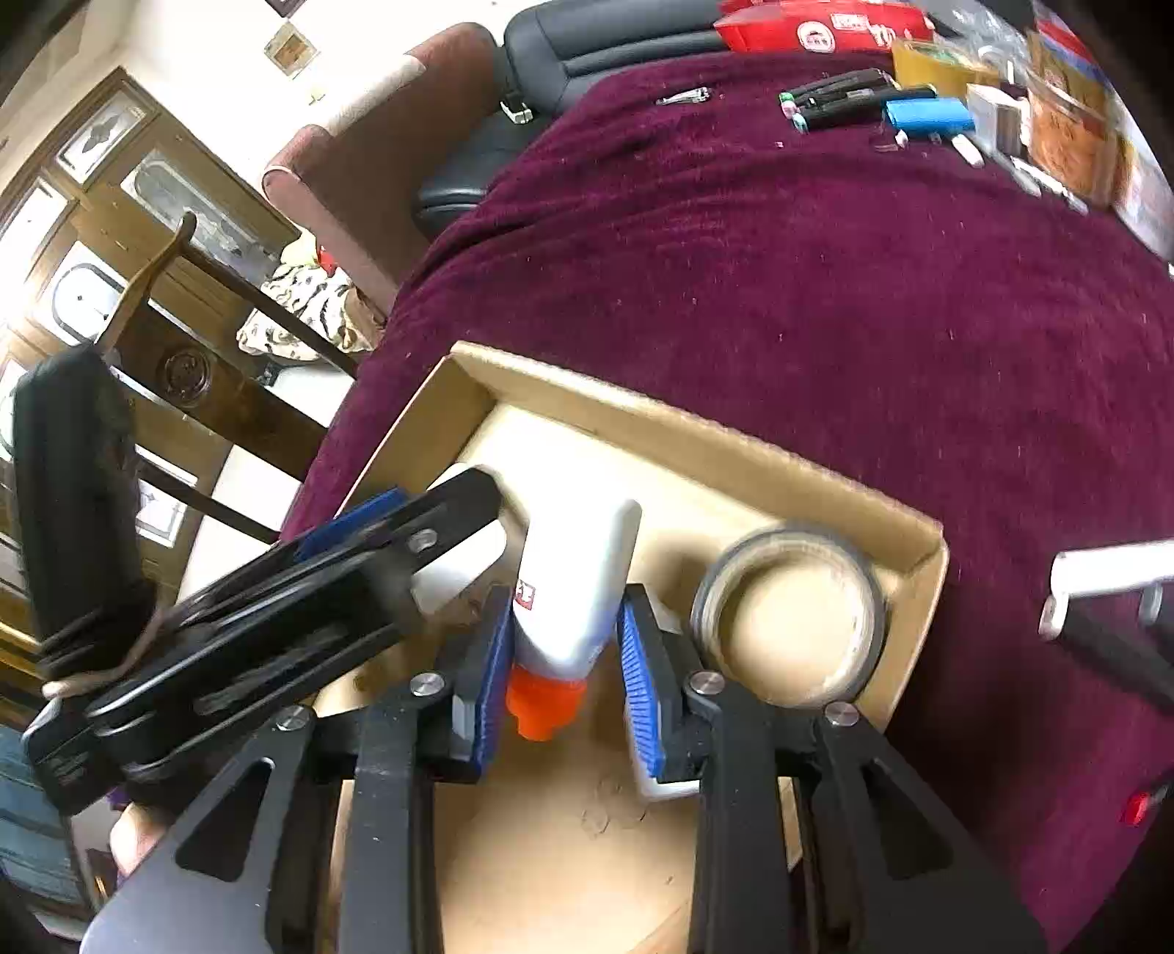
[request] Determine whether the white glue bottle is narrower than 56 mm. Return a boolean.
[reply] True
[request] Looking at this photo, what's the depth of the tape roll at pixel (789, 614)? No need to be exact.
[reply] 123 mm
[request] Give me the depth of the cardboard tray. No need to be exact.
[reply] 118 mm
